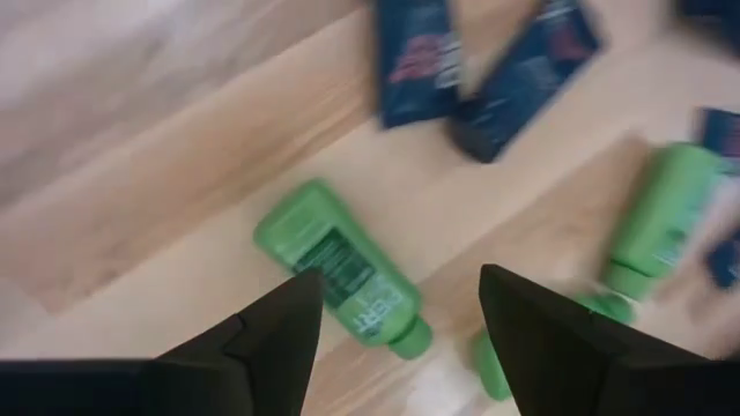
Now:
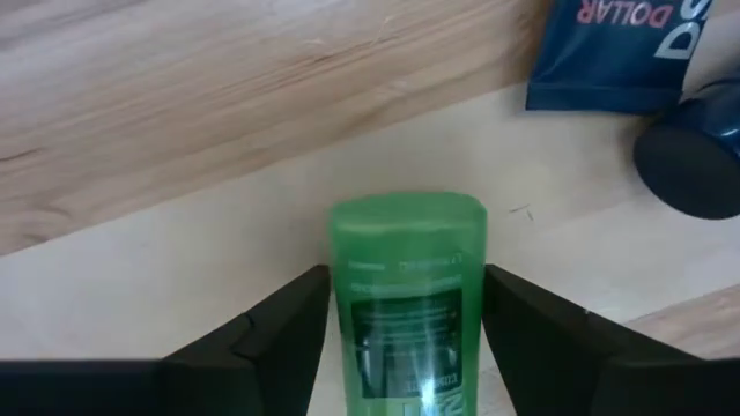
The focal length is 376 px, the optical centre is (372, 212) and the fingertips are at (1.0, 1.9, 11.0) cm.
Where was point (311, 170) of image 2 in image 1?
[268, 195]
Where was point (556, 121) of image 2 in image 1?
[404, 130]
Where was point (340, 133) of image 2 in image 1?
[281, 168]
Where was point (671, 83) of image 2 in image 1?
[452, 97]
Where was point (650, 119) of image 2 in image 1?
[452, 116]
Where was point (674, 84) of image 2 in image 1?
[451, 99]
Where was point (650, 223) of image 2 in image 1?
[470, 178]
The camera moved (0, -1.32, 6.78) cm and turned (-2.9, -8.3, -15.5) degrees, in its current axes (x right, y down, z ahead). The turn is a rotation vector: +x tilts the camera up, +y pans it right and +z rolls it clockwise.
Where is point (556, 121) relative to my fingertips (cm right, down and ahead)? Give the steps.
In image 1: (404, 130)
Lens distortion: small
Corrected for the turn = (404, 130) rotated by (2.9, 8.3, 15.5) degrees = (484, 127)
Shift in x = 484 − 556 = -72 px
Pixels from centre = 484 − 372 = 112 px
Depth = (focal length × move right − pixels from centre × move ahead) / shift = (376 × 0 − 112 × 6.78) / (-72) = (0 − 759.36) / (-72) = -759.36 / (-72) = 10.5 cm
Right of the camera = (x − centre x) × depth / focal length = (556 − 372) × 10.5 / 376 = 5.1 cm
Down from the camera = (y − centre y) × depth / focal length = (121 − 212) × 10.5 / 376 = -2.5 cm
From the fingertips = (right, down, depth) − fingertips = (5.1, -2.5, 10.5) − (1.0, 1.9, 11.0) = (4.1, -4.4, -0.5) cm
Between the fingers? no
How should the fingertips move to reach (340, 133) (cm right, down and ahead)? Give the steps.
In image 1: (281, 168)
Lens distortion: small
Corrected for the turn = (281, 168) rotated by (2.9, 8.3, 15.5) degrees = (353, 135)
Shift in x = 353 − 340 = 13 px
Pixels from centre = 353 − 372 = -19 px
Depth = (focal length × move right − pixels from centre × move ahead) / shift = (376 × 0 − (-19) × 6.78) / 13 = (0 − (-128.82)) / 13 = 128.82 / 13 = 9.9 cm
Right of the camera = (x − centre x) × depth / focal length = (340 − 372) × 9.9 / 376 = -0.8 cm
Down from the camera = (y − centre y) × depth / focal length = (133 − 212) × 9.9 / 376 = -2.1 cm
From the fingertips = (right, down, depth) − fingertips = (-0.8, -2.1, 9.9) − (1.0, 1.9, 11.0) = (-1.8, -4.0, -1.1) cm
Between the fingers? no
